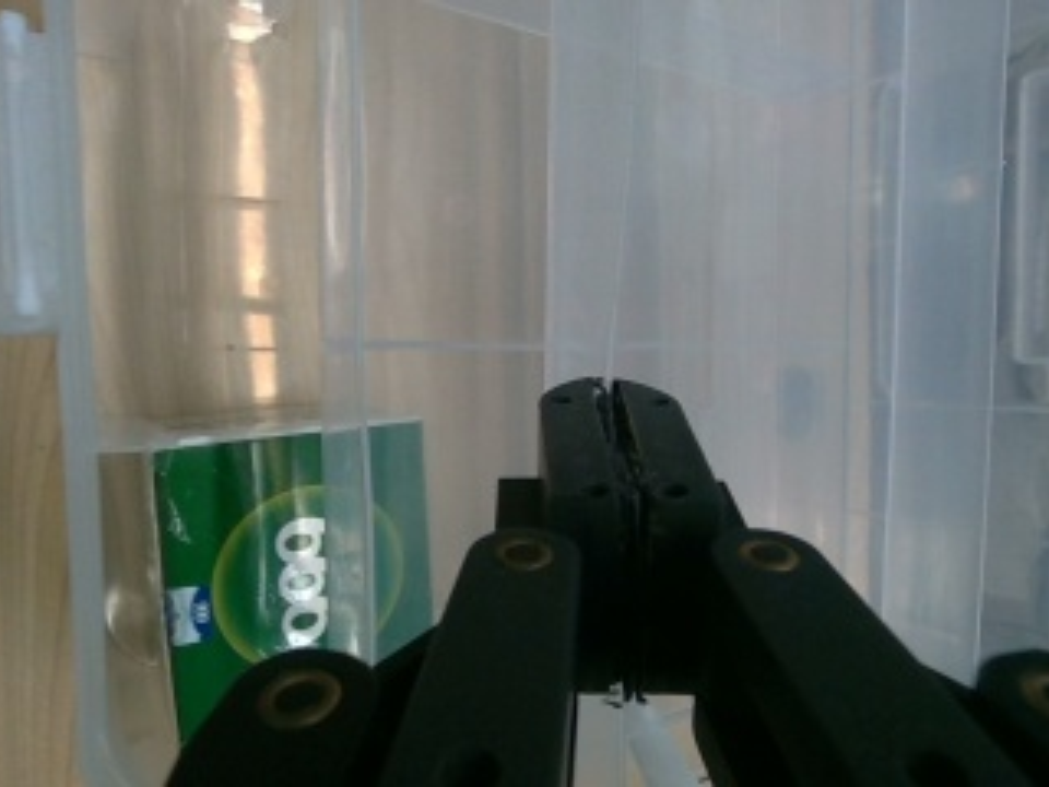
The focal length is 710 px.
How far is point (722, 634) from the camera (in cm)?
6.9
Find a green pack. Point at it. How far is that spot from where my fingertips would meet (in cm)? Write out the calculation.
Where the fingertips would meet: at (595, 447), depth ≈ 11.2 cm
Green pack: at (263, 565), depth ≈ 19.5 cm
Forward = object depth - fingertip depth = 19.5 - 11.2 = 8.3 cm
Right of the fingertips ≈ -8.4 cm
Down from the fingertips ≈ 3.8 cm
Total distance = √(forward² + right² + down²) = √(8.3² + (-8.4)² + 3.8²) = 12.4 cm
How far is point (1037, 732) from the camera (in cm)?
5.3
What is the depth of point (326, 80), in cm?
27.0
